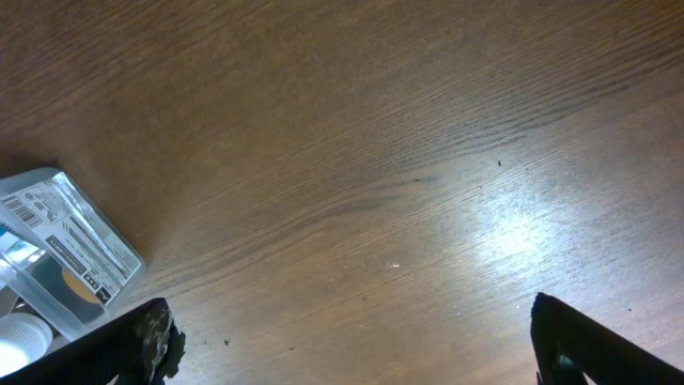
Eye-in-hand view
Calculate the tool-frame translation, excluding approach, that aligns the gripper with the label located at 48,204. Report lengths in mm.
It's 195 millimeters left and 32 millimeters down in the gripper's frame.
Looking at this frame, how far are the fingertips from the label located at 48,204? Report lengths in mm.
The label located at 48,204 is 238 millimeters away.
